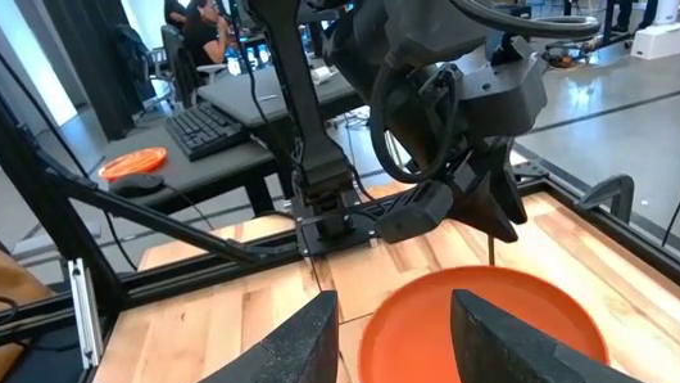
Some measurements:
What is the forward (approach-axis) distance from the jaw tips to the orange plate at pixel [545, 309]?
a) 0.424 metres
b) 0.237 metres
b
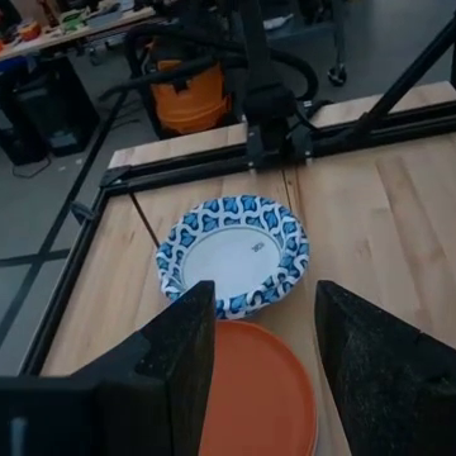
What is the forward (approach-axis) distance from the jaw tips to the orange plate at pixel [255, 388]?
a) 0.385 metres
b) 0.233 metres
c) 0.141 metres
b
